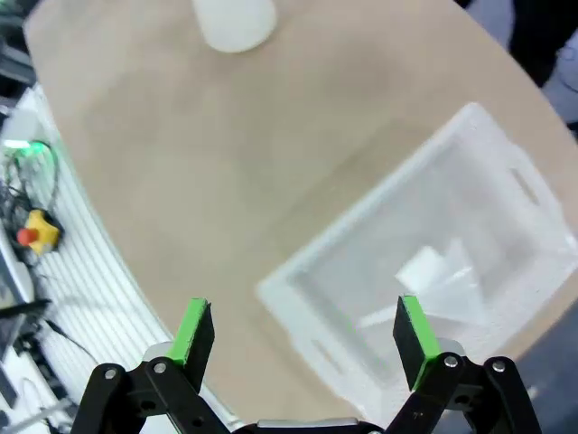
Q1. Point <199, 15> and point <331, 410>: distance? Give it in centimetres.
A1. about 52.2 centimetres

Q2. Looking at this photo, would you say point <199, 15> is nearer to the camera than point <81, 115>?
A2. yes

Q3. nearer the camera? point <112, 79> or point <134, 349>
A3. point <112, 79>

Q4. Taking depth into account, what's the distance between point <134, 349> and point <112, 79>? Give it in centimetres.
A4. about 50.9 centimetres

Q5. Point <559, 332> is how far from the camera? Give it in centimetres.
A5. about 106.1 centimetres

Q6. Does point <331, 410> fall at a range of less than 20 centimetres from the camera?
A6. no

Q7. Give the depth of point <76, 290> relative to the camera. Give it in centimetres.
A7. about 60.9 centimetres

